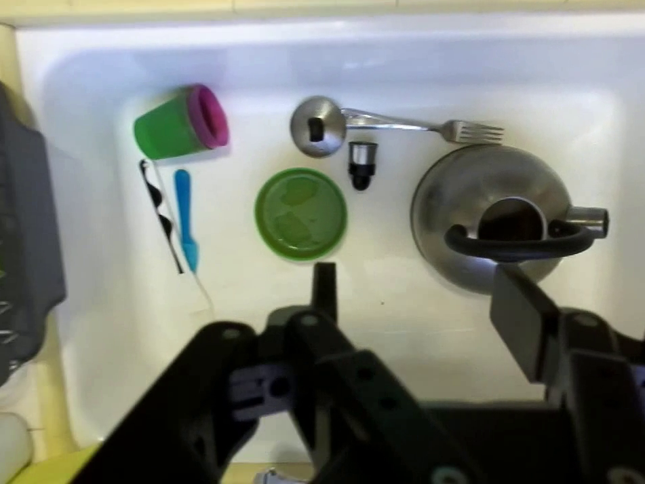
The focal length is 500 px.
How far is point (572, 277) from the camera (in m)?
0.671
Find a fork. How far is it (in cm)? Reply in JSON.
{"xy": [408, 123], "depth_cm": 63.7}
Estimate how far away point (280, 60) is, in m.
0.570
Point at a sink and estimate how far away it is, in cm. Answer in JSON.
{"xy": [387, 347], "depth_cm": 70.2}
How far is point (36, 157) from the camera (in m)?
0.485
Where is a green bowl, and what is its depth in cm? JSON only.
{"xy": [300, 214], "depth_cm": 64.3}
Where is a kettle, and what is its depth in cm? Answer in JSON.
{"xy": [449, 205], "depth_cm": 58.2}
